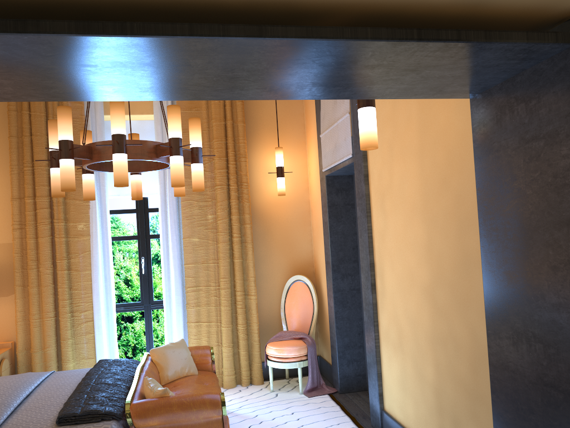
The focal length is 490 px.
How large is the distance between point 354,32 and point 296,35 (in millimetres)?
164

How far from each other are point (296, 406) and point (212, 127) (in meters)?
2.97

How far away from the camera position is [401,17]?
1.45 meters

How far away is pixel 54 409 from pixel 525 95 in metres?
3.22

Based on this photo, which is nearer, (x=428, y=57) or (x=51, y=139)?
(x=428, y=57)

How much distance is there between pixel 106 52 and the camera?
1.35 meters

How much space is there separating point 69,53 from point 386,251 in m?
2.72

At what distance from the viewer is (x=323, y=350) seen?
18.1 ft

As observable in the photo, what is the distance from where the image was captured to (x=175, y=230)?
5250 millimetres

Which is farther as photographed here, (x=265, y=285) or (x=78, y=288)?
(x=265, y=285)

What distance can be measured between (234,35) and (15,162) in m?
4.46

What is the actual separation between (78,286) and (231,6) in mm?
4398

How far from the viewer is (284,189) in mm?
5425

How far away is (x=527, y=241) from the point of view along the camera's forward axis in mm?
1769

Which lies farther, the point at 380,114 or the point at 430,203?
the point at 380,114

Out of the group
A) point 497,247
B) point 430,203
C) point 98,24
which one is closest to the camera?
point 98,24

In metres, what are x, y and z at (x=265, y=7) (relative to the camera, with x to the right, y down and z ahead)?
(-0.05, -0.59, 1.33)

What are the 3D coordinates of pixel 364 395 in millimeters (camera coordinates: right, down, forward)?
(770, 1657, 4788)

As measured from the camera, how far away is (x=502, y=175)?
1.89 metres

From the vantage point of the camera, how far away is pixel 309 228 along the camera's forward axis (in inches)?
224

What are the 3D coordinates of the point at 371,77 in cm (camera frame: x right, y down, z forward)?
(30, -51, 171)

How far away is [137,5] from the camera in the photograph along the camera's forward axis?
4.19 feet

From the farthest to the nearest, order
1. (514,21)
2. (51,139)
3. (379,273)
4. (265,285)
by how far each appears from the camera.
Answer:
(265,285) > (379,273) > (51,139) > (514,21)
